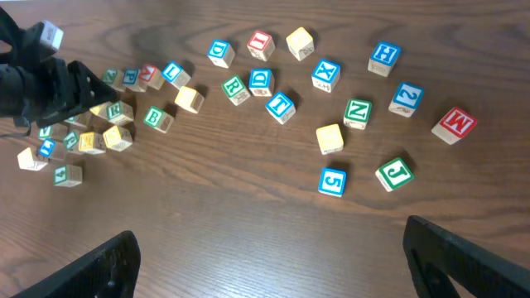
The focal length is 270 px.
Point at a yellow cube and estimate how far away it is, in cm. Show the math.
Position in the image: (328, 132)
Endpoints: (326, 127), (333, 151)
Apparent size = sqrt((333 - 326)**2 + (151 - 127)**2) = 25 px
Physical size ~ 3.4 cm
Depth = focal length * physical size / apparent size = 270 * 3.4 / 25 = 36.7 cm
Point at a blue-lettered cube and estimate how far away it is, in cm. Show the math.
Position in the image: (326, 74)
Endpoints: (319, 87), (332, 62)
Apparent size = sqrt((332 - 319)**2 + (87 - 62)**2) = 28 px
Physical size ~ 3.9 cm
Depth = focal length * physical size / apparent size = 270 * 3.9 / 28 = 37.6 cm
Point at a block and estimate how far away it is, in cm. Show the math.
Position in the image: (457, 123)
Endpoints: (444, 116), (464, 136)
Apparent size = sqrt((464 - 444)**2 + (136 - 116)**2) = 28 px
Physical size ~ 3.2 cm
Depth = focal length * physical size / apparent size = 270 * 3.2 / 28 = 30.9 cm
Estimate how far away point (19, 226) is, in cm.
49.2
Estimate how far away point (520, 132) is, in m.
0.327
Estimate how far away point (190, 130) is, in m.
0.445
